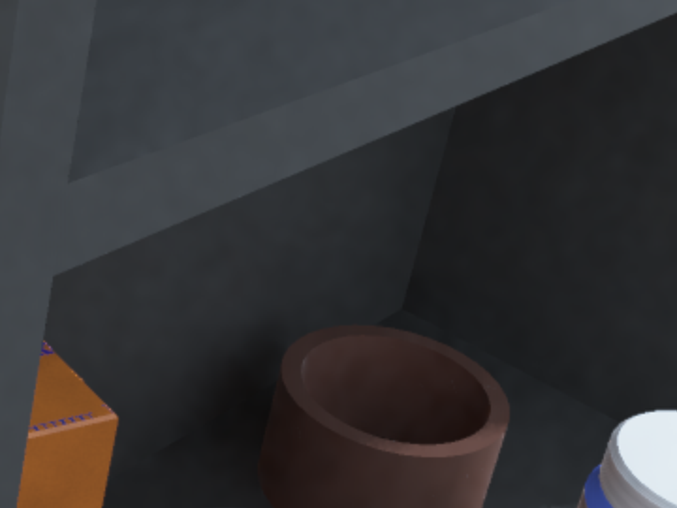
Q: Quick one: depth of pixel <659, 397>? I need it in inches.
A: 30.2
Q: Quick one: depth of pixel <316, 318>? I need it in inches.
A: 29.9
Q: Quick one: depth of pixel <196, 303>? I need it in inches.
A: 26.1
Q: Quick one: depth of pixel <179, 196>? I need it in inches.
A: 10.7
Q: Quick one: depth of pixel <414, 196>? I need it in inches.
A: 31.1
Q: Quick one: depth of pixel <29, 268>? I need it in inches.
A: 9.7
